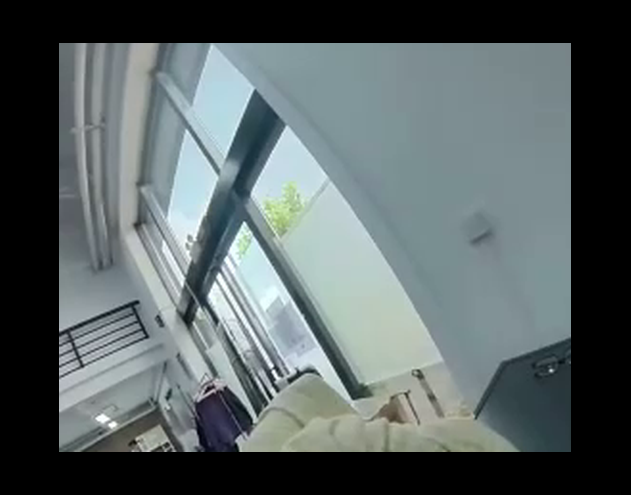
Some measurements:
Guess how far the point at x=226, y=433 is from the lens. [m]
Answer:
2.75 metres.
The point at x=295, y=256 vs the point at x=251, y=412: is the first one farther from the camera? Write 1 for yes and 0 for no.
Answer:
0
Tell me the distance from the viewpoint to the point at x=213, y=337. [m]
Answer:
3.56 metres.
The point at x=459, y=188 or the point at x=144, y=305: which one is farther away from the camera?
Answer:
The point at x=144, y=305.
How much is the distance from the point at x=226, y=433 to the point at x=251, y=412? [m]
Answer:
0.45 metres.
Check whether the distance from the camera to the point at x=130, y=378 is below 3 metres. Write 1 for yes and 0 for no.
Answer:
0
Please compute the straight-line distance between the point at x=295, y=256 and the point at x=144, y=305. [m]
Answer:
3.59 metres.
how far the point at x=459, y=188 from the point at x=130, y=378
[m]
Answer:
5.27 metres.
